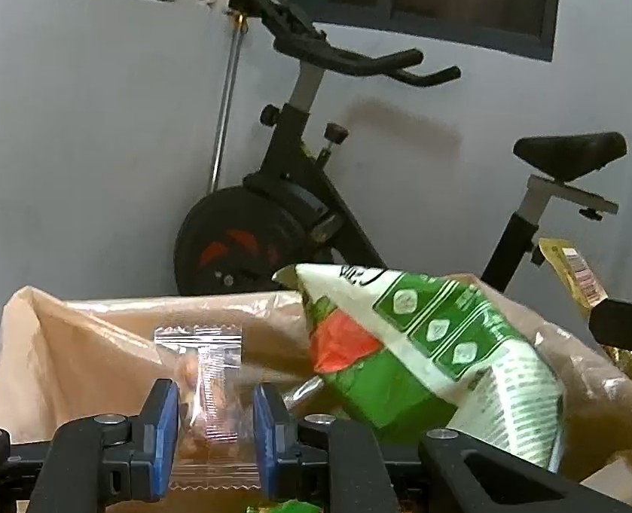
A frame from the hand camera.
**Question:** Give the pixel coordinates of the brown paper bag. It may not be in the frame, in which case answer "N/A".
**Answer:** x=87, y=355

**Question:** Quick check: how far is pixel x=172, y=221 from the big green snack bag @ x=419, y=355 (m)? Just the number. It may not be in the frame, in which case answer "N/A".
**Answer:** 1.40

